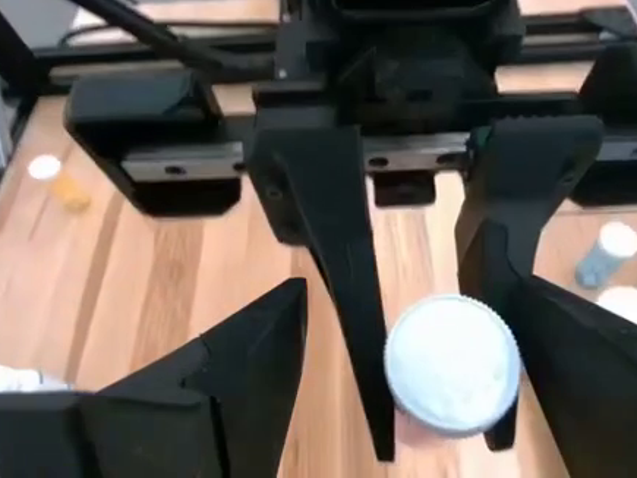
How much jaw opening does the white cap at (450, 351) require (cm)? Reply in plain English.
The physical width of the white cap at (450, 351) comes out to 2.7 centimeters.

